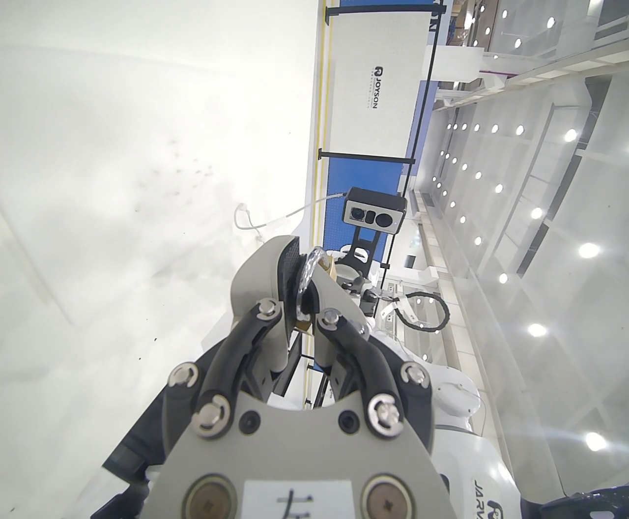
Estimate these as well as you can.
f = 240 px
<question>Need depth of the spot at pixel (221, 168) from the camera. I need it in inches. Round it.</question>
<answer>13 in.</answer>
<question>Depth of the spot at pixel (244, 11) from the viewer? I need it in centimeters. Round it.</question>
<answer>29 cm.</answer>
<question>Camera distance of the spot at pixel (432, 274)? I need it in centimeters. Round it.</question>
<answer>545 cm.</answer>
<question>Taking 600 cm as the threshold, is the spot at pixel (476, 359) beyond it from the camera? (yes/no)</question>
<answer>No.</answer>
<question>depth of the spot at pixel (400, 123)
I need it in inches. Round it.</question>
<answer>95 in.</answer>
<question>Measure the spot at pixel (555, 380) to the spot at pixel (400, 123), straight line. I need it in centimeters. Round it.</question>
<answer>363 cm.</answer>
